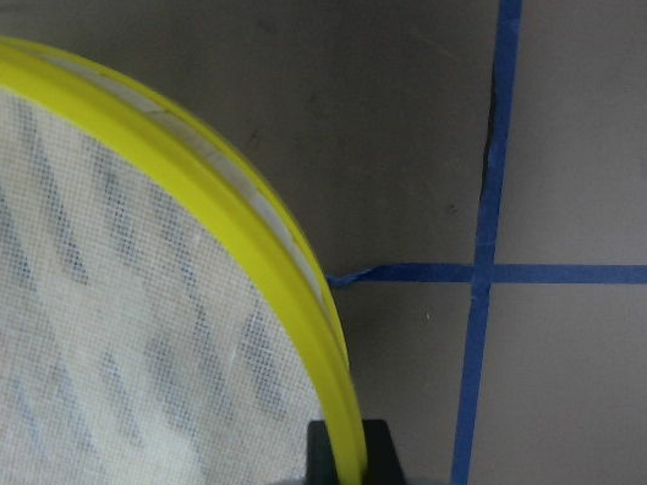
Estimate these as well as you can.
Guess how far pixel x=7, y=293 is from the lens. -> 19 cm
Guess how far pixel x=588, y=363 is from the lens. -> 30 cm
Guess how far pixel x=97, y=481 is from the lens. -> 20 cm
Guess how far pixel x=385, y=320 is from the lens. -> 29 cm
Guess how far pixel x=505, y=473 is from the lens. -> 32 cm
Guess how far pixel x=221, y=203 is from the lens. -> 13 cm
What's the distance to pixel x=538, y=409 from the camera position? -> 31 cm
